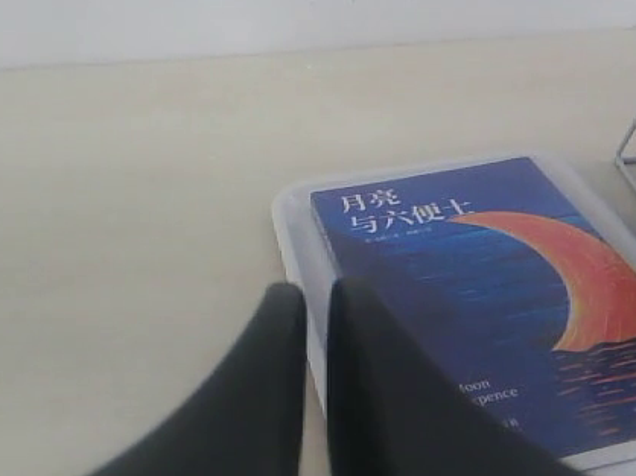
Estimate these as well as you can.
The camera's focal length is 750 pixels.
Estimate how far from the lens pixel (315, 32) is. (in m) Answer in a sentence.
In this image, the depth of pixel (315, 32) is roughly 0.673 m.
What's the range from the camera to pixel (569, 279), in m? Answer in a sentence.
Pixel (569, 279) sits 0.395 m from the camera.
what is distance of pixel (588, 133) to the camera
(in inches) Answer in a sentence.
The estimated depth of pixel (588, 133) from the camera is 21.2 in.
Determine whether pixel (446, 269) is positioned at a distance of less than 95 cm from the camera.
Yes
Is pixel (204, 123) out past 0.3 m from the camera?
Yes
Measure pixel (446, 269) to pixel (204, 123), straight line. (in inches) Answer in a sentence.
As the crow flies, pixel (446, 269) to pixel (204, 123) is 10.1 in.
